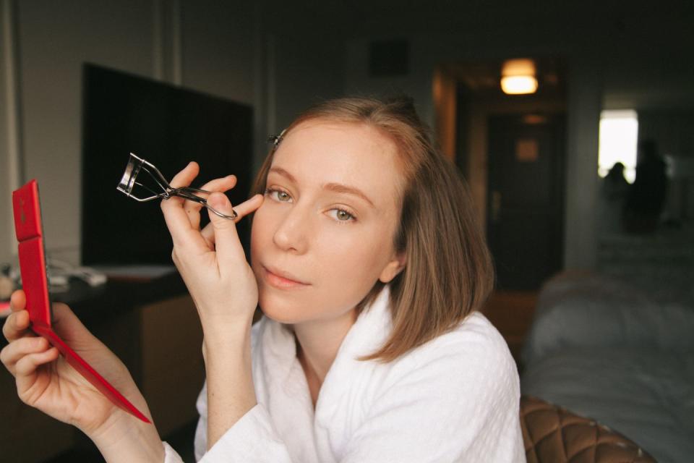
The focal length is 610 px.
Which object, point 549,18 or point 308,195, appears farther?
point 549,18

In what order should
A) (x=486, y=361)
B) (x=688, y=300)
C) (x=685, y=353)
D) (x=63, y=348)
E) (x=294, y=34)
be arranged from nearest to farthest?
1. (x=63, y=348)
2. (x=486, y=361)
3. (x=685, y=353)
4. (x=688, y=300)
5. (x=294, y=34)

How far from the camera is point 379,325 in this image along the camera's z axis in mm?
979

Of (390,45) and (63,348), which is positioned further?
(390,45)

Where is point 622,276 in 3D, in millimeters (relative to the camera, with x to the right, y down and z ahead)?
(1595, 262, 3562)

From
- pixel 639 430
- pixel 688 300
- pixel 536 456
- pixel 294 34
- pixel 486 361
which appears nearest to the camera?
pixel 486 361

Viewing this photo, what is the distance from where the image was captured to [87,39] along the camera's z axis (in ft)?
8.60

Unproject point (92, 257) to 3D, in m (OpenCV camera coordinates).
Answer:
(-1.03, 0.11, 2.49)

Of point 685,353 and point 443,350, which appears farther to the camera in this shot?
point 685,353

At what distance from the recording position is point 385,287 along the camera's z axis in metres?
1.02

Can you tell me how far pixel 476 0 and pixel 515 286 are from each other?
341 cm

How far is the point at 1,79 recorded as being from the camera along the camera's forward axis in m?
2.21

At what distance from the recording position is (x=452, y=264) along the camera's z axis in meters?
0.98

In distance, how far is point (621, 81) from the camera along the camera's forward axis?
5.19 m

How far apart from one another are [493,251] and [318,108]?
265 inches

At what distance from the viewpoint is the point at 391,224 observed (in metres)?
0.93

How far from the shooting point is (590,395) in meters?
1.67

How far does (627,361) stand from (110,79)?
2187mm

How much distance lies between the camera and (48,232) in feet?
8.09

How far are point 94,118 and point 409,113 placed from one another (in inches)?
70.4

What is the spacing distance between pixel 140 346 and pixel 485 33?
437 centimetres

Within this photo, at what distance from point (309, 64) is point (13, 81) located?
127 inches

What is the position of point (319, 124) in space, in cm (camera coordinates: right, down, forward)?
(-4, -16, 91)
